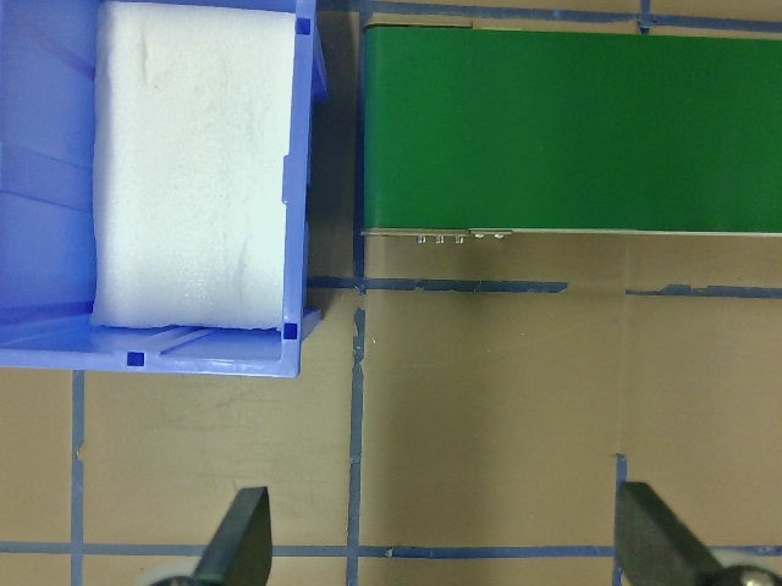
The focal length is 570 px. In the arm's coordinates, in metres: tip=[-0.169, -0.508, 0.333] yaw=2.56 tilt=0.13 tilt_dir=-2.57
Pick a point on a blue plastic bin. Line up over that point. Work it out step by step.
Blue plastic bin: at (47, 36)
Where the gripper would land: (391, 364)
Offset right in the image ≈ -0.236 m
Offset up in the image ≈ 0.243 m
Image right, in the arm's axes = (cos(yaw), sin(yaw)) = (cos(2.56), sin(2.56)) = (-0.836, 0.549)
Image up, in the arm's axes = (-sin(yaw), cos(yaw)) = (-0.549, -0.836)
Move = offset right · image right + offset up · image up = -0.236 · (-0.836, 0.549) + 0.243 · (-0.549, -0.836) = (0.064, -0.333) m
Goal = tip + move = (-0.169, -0.508) + (0.064, -0.333) = (-0.105, -0.841) m
Distance to move = √(0.064² + (-0.333)²) = 0.339 m
Lined up before moving (within 0.02 m)? 0.339 ≥ 0.02, so no
